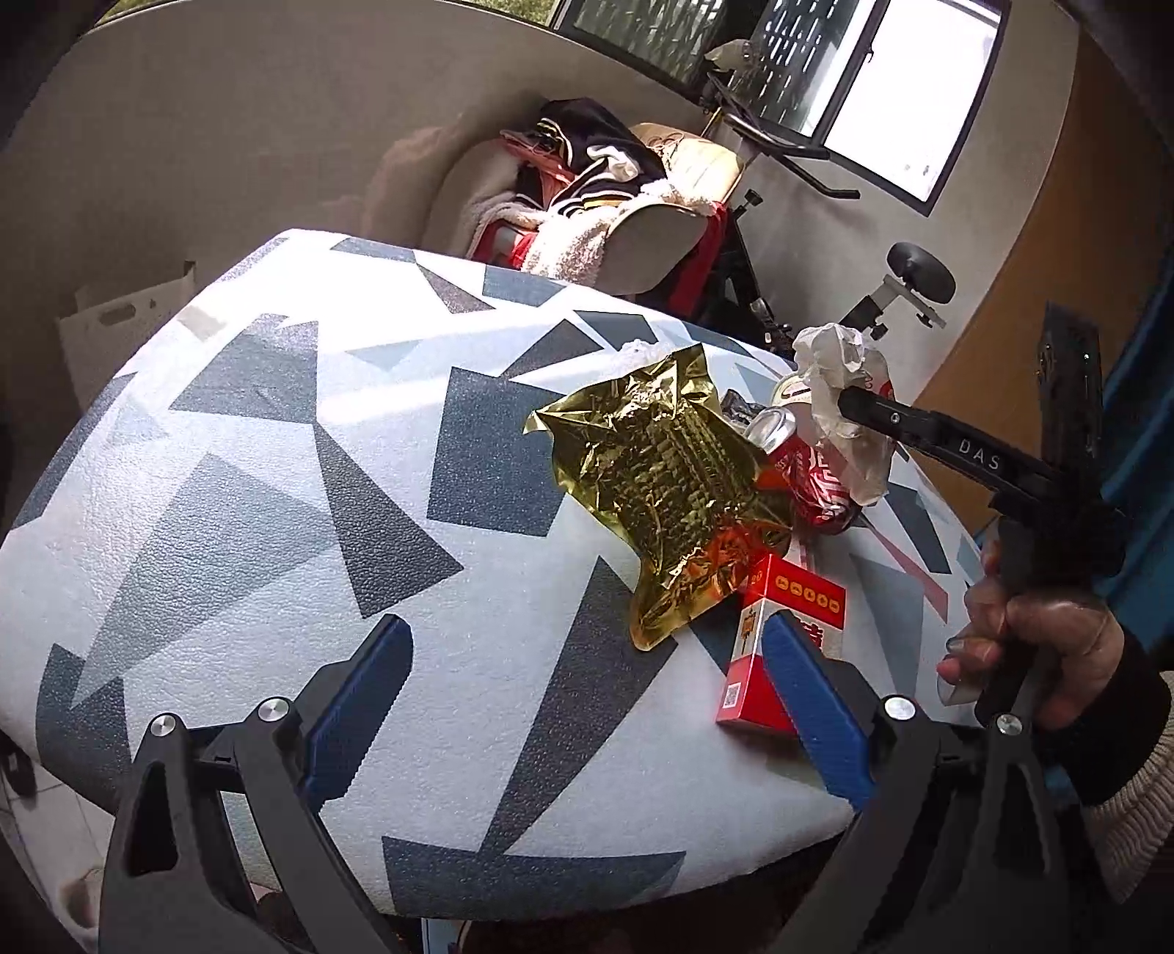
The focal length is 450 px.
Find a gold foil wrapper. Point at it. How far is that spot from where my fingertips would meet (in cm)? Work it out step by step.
Where the fingertips would meet: at (583, 605), depth ≈ 13.1 cm
Gold foil wrapper: at (646, 448), depth ≈ 21.6 cm
Ahead = object depth - fingertip depth = 21.6 - 13.1 = 8.5 cm
Right of the fingertips ≈ 3.0 cm
Down from the fingertips ≈ -5.4 cm
Total distance = sqrt(ahead^2 + right^2 + down^2) = sqrt(8.5^2 + 3.0^2 + (-5.4)^2) = 10.5 cm
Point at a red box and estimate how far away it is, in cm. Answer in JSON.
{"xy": [776, 584], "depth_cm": 20.9}
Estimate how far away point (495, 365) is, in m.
0.34
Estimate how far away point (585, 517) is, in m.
0.26
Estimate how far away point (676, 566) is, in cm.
21.4
